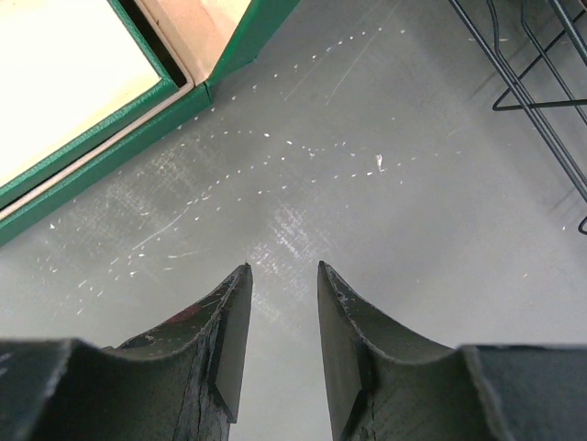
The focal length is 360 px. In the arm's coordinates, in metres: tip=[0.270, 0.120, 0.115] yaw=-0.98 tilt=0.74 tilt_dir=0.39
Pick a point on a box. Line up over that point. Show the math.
Box: pixel (182, 45)
Where the gripper would land: (259, 229)
Error right in the picture ≈ -0.042 m
Error up in the picture ≈ 0.098 m
Picture right, in the arm's axes = (cos(yaw), sin(yaw)) = (cos(-0.98), sin(-0.98)) = (0.557, -0.830)
Picture up, in the arm's axes = (-sin(yaw), cos(yaw)) = (0.830, 0.557)
Move = error right × picture right + error up × picture up = -0.042 × (0.557, -0.830) + 0.098 × (0.830, 0.557) = (0.058, 0.089) m
Goal = tip + move = (0.270, 0.120) + (0.058, 0.089) = (0.328, 0.209) m
Distance to move = √(0.058² + 0.089²) = 0.106 m
Lined up before moving (within 0.02 m)? 0.106 ≥ 0.02, so no
